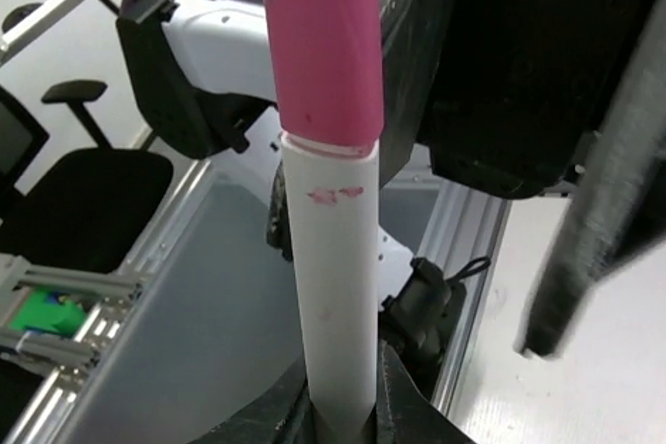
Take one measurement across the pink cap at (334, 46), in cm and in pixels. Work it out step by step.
Physical size ≈ 1.3 cm
Edge pixels: (271, 49), (379, 44)
Size in the image = √((379 − 271)² + (49 − 44)²) = 108 px
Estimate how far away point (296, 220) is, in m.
0.081
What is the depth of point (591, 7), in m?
0.120
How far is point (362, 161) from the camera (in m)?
0.074
